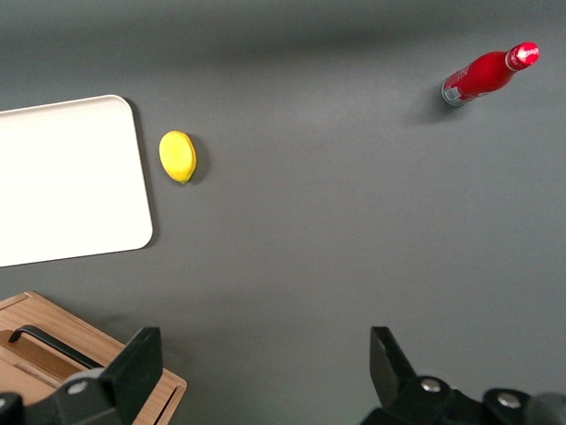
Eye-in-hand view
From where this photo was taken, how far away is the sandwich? There isn't a sandwich in this view.
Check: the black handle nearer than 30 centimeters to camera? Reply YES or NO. NO
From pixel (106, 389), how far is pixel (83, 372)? 54.9 centimeters
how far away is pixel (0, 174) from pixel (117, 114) 24.1 centimeters
